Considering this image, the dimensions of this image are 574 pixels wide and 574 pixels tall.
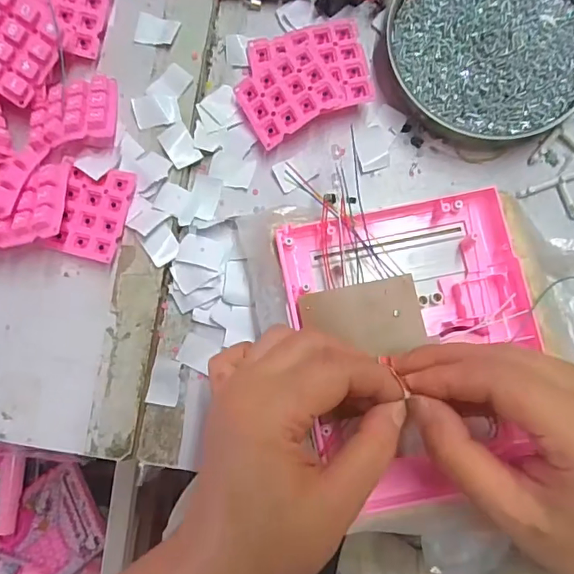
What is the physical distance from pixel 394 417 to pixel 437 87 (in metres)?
0.23

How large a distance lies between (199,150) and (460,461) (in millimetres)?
244

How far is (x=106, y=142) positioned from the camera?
1.077ft

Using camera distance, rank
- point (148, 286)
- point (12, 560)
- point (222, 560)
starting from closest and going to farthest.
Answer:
point (222, 560) → point (148, 286) → point (12, 560)

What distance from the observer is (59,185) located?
0.29m

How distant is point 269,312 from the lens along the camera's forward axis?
0.962ft

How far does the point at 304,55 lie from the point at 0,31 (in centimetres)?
18.6

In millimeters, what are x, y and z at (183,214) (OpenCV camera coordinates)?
(-68, -48, 321)

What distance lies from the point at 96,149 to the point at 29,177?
4.9 cm

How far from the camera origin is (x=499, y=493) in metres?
0.20

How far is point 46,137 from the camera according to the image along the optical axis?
1.014 feet

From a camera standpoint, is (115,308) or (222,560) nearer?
(222,560)

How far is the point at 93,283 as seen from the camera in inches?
12.46

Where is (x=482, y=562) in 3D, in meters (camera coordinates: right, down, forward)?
(0.105, 0.147, 0.262)

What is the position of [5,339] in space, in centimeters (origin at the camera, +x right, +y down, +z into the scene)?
(-17.9, 3.3, 31.1)

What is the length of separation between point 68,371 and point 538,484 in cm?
26.5

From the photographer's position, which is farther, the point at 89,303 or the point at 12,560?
the point at 12,560

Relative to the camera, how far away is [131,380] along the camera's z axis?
30.5cm

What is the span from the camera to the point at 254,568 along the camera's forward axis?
194 millimetres

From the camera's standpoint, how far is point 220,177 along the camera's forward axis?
1.085 feet

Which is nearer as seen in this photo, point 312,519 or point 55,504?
point 312,519

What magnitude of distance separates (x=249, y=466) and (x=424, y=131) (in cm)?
25.1

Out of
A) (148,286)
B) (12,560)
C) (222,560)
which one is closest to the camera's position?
(222,560)
